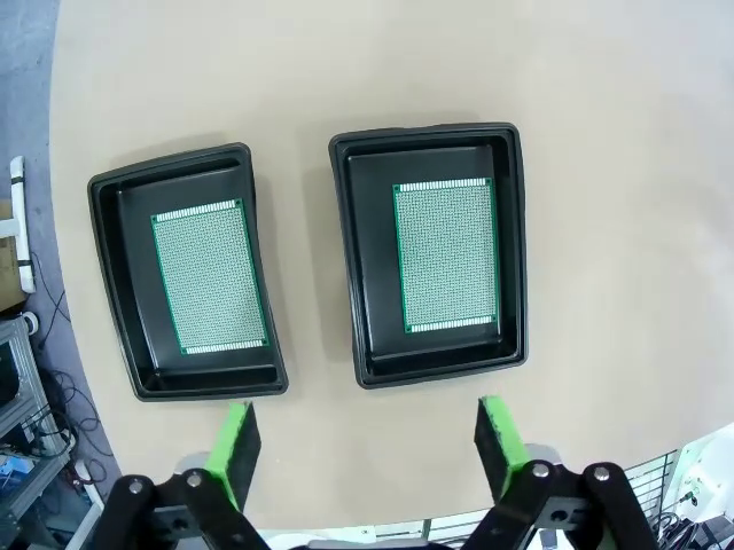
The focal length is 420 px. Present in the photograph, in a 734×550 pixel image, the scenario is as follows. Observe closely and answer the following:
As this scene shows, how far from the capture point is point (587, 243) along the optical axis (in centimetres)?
33.0

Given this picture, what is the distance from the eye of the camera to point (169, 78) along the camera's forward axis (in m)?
0.278

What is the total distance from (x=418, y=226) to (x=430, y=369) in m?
0.113

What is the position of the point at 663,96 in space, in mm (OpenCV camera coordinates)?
(291, -181, 303)

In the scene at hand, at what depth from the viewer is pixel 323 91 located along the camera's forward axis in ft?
0.952

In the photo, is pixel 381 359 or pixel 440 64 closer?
pixel 440 64

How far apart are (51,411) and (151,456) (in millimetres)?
1352

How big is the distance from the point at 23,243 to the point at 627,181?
1623mm

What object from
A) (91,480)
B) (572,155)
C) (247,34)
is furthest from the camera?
(91,480)

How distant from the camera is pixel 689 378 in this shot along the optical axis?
1.234 feet

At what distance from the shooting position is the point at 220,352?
0.329 m

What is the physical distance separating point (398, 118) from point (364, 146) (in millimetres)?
44

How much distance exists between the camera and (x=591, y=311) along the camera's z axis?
0.345 meters

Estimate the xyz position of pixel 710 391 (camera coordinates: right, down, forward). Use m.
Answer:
(0.440, 0.142, 0.385)

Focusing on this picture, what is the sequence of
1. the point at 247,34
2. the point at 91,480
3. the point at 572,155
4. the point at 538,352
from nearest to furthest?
1. the point at 247,34
2. the point at 572,155
3. the point at 538,352
4. the point at 91,480

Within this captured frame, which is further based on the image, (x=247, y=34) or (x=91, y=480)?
(x=91, y=480)

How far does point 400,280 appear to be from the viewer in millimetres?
326

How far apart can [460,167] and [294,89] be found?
0.464 feet

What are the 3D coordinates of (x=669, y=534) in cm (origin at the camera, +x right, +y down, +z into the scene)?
(64.2, 53.9, 58.3)

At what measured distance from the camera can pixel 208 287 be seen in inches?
12.46

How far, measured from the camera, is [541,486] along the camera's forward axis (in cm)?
8.7

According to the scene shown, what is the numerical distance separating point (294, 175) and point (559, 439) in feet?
1.177

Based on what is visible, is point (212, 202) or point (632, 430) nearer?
point (212, 202)
